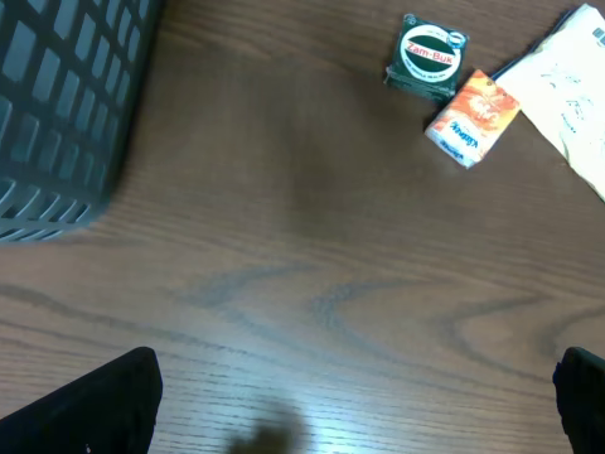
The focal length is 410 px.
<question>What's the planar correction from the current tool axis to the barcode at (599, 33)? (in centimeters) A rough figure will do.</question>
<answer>Move the gripper 23cm to the right and 7cm up.</answer>
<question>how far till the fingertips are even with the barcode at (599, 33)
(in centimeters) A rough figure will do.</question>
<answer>Around 34cm forward.</answer>
